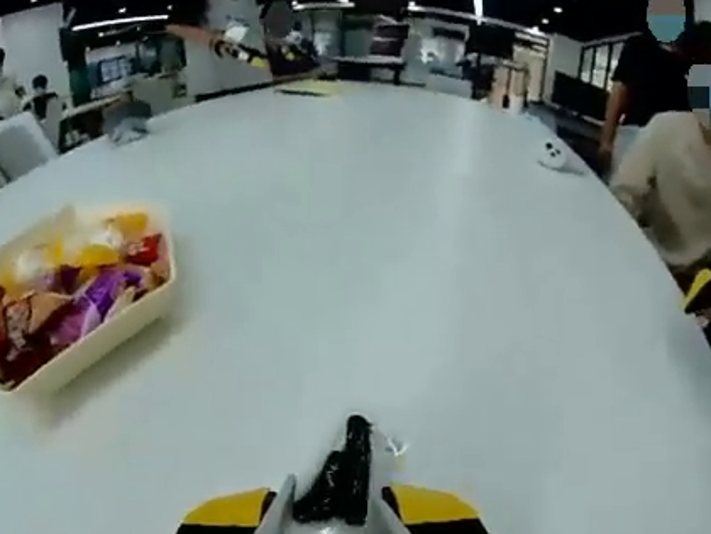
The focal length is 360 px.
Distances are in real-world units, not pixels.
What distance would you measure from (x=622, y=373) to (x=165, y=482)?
0.276 metres

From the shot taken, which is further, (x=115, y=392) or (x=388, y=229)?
(x=388, y=229)

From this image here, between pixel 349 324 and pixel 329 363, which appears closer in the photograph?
pixel 329 363

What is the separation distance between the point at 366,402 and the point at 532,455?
0.091 metres

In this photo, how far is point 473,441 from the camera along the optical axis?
6.03 inches

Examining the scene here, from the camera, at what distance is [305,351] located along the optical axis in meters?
0.208

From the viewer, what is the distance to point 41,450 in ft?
0.449

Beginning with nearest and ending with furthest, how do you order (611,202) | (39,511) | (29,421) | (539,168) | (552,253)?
(39,511)
(29,421)
(552,253)
(611,202)
(539,168)

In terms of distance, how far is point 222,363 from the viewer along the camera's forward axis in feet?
0.662

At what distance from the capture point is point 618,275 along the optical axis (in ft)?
0.894

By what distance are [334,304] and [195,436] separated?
4.98 inches

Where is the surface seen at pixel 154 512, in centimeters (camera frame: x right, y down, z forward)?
(-9.3, 11.2, 11.9)

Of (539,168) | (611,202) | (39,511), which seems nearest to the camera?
(39,511)

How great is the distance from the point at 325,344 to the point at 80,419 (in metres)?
0.168

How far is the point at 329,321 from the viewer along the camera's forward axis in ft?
0.758

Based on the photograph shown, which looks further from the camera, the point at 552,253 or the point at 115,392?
the point at 552,253

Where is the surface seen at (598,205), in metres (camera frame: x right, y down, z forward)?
(0.339, -0.098, 0.415)

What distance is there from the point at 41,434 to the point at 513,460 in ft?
0.925

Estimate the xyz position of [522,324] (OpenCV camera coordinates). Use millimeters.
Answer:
(113, 35, 222)

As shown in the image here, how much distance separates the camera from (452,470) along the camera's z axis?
0.462ft

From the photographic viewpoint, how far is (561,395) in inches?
6.72

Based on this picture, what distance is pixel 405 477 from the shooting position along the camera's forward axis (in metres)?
0.139

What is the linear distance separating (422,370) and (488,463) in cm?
6.6
